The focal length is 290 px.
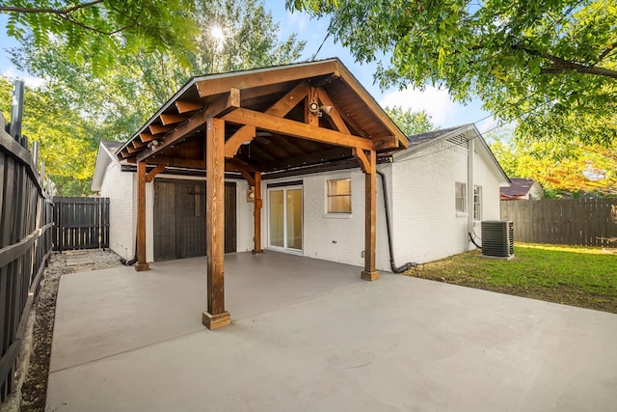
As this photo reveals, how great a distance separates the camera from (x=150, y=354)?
2.69 meters

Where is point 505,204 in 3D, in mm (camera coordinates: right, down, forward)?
(8088, -79, 11734)

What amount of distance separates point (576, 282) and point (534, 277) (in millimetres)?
604

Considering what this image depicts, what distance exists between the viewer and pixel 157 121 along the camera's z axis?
441 centimetres

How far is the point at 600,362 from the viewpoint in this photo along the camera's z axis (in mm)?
2562

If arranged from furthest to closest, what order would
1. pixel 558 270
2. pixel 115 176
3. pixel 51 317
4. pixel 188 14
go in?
pixel 115 176
pixel 558 270
pixel 51 317
pixel 188 14

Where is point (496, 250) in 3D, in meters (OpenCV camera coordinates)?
(5.13, 1.21, 7.79)

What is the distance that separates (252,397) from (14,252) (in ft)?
6.15

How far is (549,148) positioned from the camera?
8.07 metres

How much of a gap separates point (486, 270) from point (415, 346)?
4.53 metres

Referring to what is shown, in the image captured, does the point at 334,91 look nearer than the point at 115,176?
Yes

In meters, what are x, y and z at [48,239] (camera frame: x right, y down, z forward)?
(-6.44, 0.84, 7.09)

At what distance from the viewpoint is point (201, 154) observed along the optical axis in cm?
739

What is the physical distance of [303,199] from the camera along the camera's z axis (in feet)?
26.8

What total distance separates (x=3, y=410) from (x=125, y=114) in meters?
16.8

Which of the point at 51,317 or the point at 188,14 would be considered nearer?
the point at 188,14

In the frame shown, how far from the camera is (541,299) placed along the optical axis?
172 inches

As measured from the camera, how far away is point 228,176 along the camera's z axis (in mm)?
8906

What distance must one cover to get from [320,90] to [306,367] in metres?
3.88

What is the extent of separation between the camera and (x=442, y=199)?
7.89 m

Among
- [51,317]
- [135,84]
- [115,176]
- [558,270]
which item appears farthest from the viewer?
[135,84]

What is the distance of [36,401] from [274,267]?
4.66 m

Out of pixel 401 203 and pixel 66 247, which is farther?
pixel 66 247
